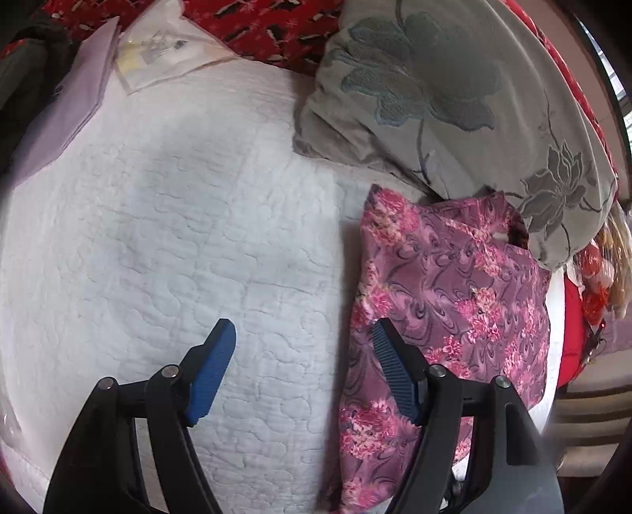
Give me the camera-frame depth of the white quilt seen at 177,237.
15.8 cm, roughly.

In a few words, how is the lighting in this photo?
Soft and fairly even

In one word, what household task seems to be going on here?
Folding

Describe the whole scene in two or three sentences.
Two black gripper arms with blue pads reach in over a white quilted surface. A folded pink and purple floral cloth lies on the right, next to a grey fabric item with flower designs. Red patterned fabric, a clear plastic bag and other items sit around the edges.

